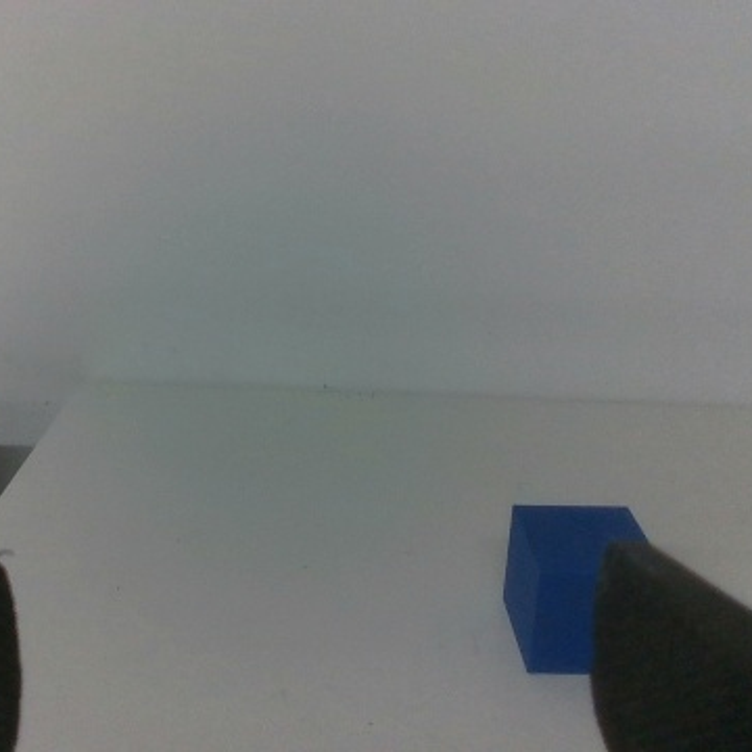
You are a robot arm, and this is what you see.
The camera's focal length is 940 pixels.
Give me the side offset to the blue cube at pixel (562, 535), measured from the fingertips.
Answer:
Right 11.9 centimetres
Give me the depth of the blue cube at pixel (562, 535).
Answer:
~40.2 centimetres
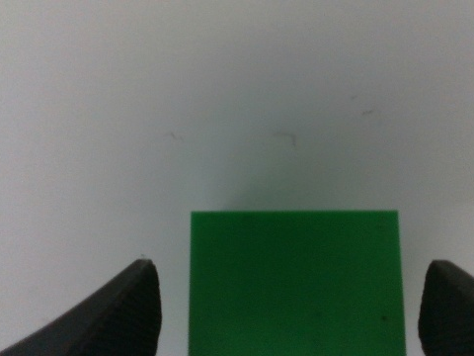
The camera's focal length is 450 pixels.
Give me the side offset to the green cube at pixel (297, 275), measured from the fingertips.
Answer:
Right 0.2 centimetres
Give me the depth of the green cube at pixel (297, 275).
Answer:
~11.7 centimetres
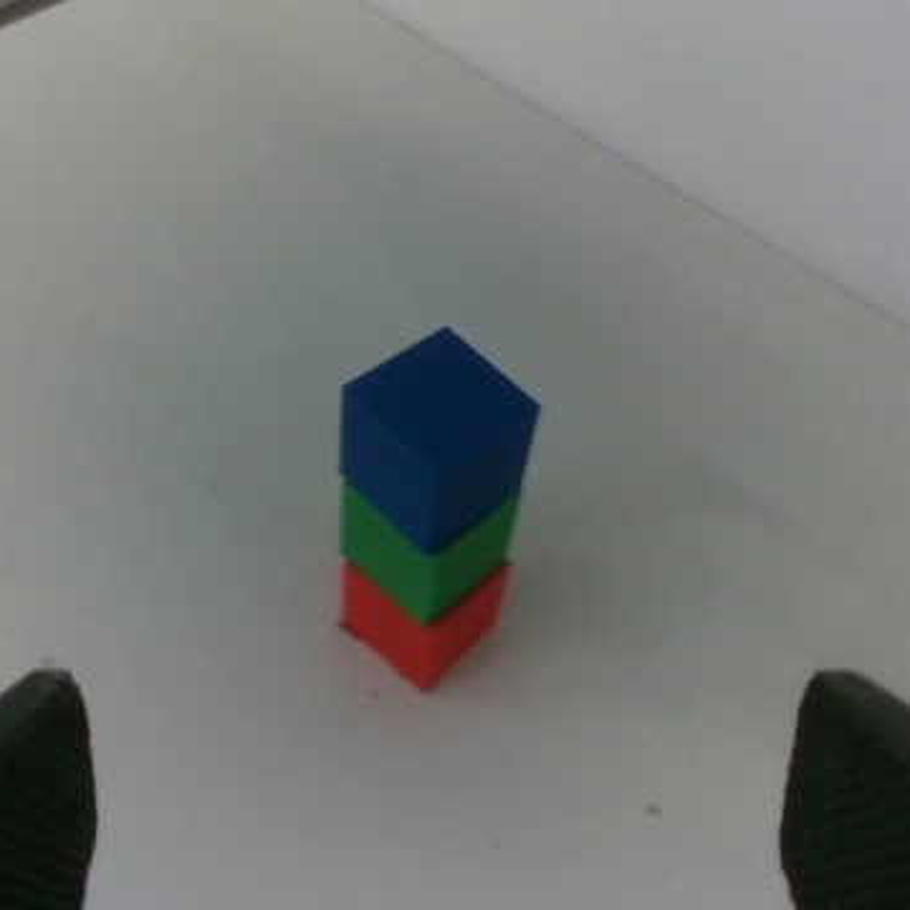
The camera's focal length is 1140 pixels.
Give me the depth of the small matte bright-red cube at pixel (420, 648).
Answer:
~47.0 centimetres
